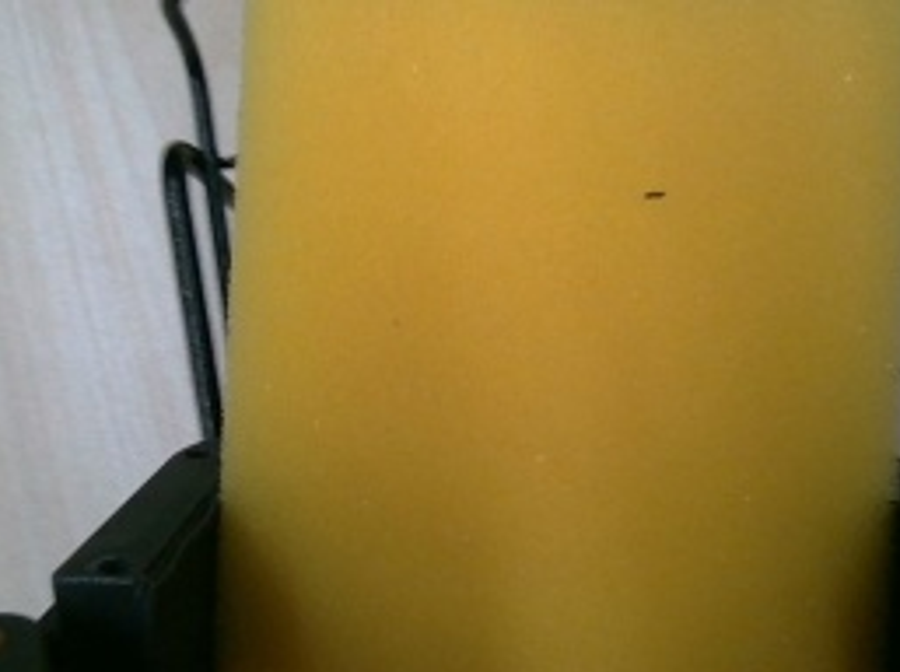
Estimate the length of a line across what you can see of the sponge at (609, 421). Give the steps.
Actual size ≈ 6.2 cm
Edges: (230, 407), (891, 432)
Size in the image = √((891 − 230)² + (432 − 407)²) = 661 px
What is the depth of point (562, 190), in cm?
6.3
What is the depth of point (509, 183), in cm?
6.3
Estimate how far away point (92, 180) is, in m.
0.165
